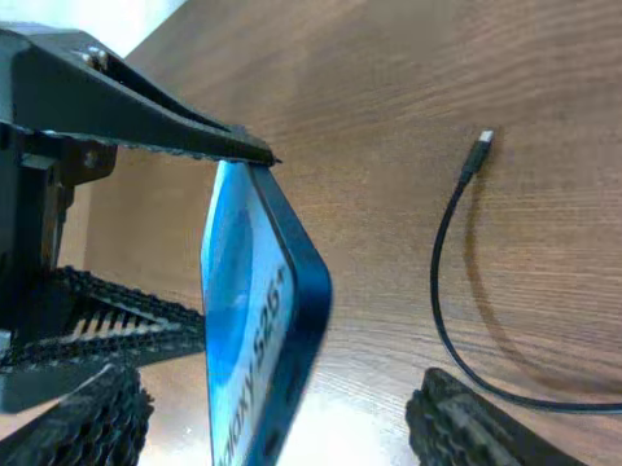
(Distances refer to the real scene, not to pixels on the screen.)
[INFO] measured distance pixel (421,360) to pixel (464,149): 13.1cm.
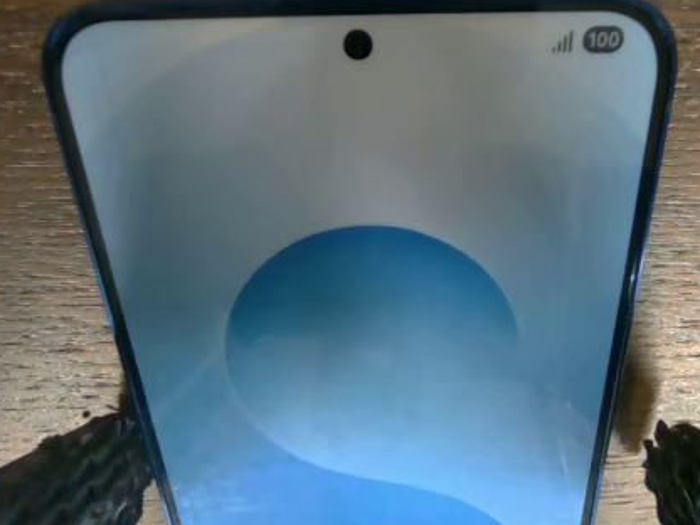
[INFO] measured distance pixel (382,266) to pixel (328,438): 3.2cm.
